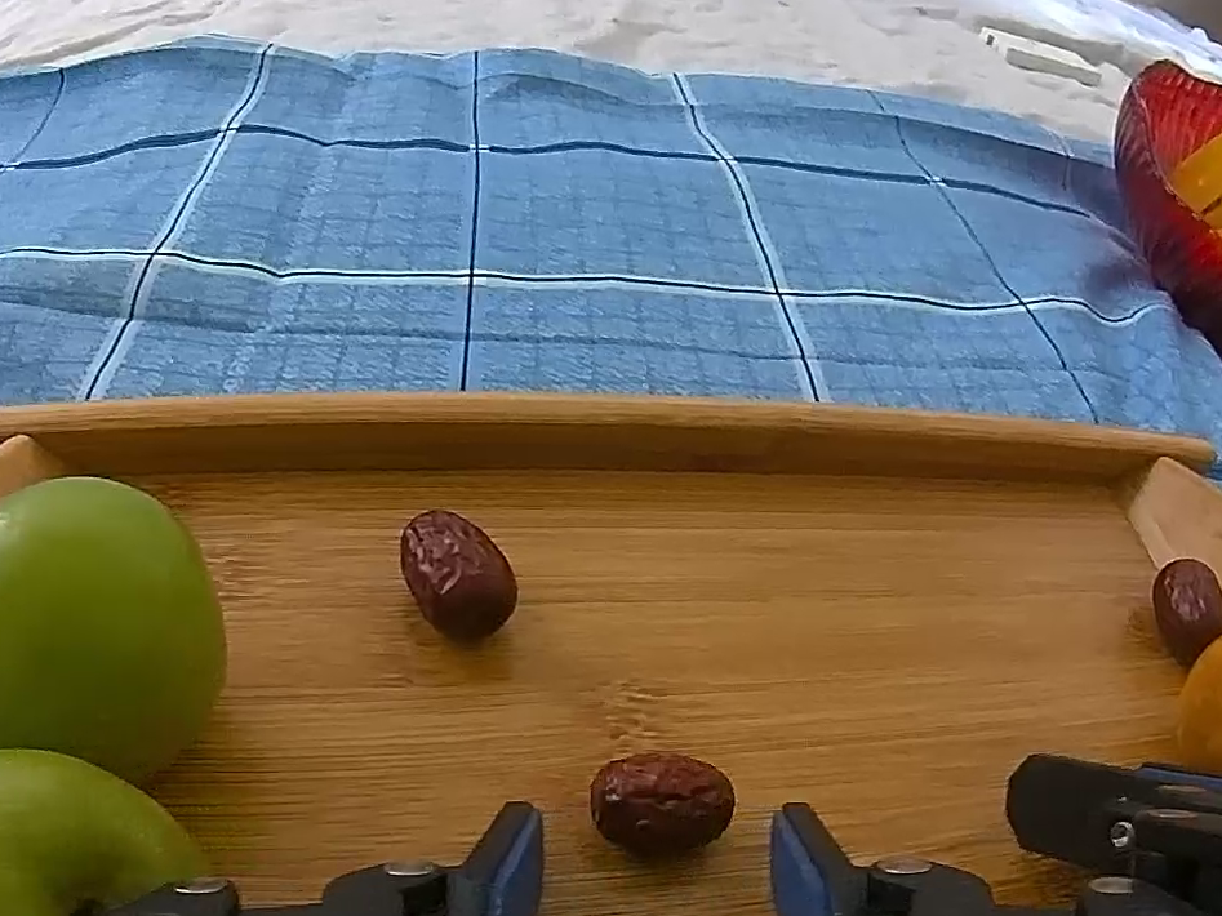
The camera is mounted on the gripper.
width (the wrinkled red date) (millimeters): 27
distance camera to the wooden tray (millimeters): 234
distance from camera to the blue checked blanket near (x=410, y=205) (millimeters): 326
